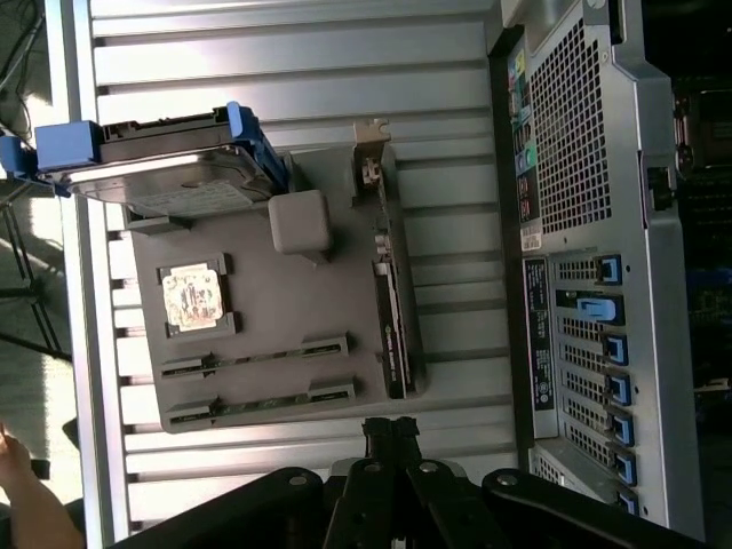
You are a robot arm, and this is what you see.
Q: how far apart the worktop located at 285,92 and the grey holder tray located at 293,308
A: About 7.0 inches
Q: Could you estimate how far the ram located at 256,356 is from the camera?
A: About 14.0 inches
Q: Distance of the worktop located at 285,92 from the lens?
A: About 14.5 inches
